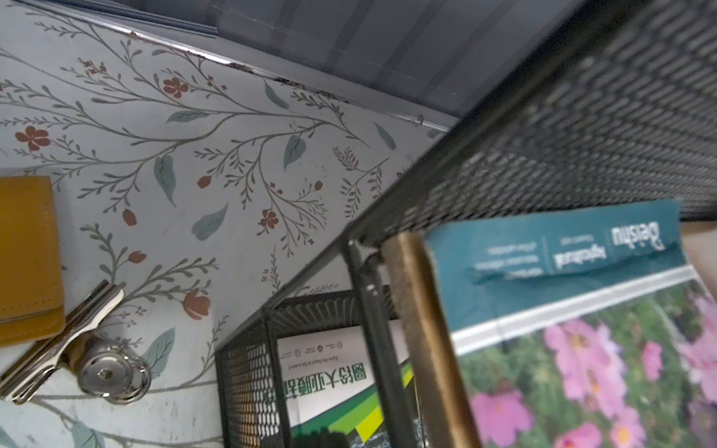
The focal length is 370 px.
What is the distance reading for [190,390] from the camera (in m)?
0.189

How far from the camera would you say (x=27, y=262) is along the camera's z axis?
155mm

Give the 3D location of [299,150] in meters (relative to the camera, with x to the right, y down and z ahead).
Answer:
(-0.049, -0.054, 0.291)

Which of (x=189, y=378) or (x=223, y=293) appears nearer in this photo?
(x=189, y=378)

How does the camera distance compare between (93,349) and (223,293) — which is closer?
(93,349)

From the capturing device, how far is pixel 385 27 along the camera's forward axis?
0.341 metres

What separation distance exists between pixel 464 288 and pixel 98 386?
169mm

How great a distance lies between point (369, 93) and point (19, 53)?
27.8 cm

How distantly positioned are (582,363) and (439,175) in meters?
0.063

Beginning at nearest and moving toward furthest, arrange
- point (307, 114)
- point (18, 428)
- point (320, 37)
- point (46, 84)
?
point (18, 428) < point (46, 84) < point (307, 114) < point (320, 37)

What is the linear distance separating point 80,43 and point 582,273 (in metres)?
0.298

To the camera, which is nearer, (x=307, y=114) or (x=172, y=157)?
(x=172, y=157)

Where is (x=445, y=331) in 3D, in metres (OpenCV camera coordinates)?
(0.019, 0.022, 0.083)

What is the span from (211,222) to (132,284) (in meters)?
0.059

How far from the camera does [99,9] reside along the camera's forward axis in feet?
0.844

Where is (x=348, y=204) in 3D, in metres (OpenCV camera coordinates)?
(-0.010, -0.014, 0.298)

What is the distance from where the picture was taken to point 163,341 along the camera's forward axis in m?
0.191

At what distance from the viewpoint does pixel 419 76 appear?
398 millimetres

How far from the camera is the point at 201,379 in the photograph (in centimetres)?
19.4

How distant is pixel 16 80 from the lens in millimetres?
197

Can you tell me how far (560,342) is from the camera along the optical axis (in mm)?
96

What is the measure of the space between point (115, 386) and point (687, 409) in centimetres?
21.5

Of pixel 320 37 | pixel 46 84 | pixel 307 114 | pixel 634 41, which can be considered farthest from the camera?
pixel 320 37
